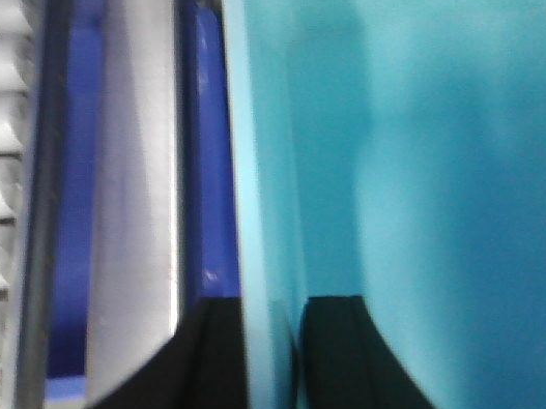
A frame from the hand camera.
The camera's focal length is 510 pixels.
In the real scene, the steel rail near <134, 165> and point <199, 264> are separated by 5.3 centimetres, point to point.
The distance from the camera to the steel rail near <134, 165> comes out to 22.6 centimetres.
Point <199, 264> has a depth from the camera of 23.5 centimetres.
Compared with point <239, 49>, point <438, 341> is farther from the lens by 8.7 centimetres.
The camera sees point <482, 175> at a depth of 20.1 centimetres.
Point <153, 205> has a depth from the camera of 22.2 centimetres.
The distance from the camera to point <12, 229> comes out to 25.8 centimetres.
